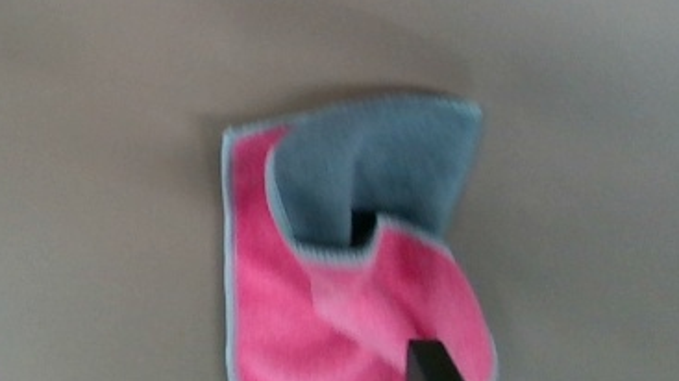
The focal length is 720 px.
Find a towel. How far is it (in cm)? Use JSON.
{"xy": [341, 193], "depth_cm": 32.1}
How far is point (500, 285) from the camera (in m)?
0.384
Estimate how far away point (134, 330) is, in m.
0.404
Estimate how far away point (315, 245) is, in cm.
31.5
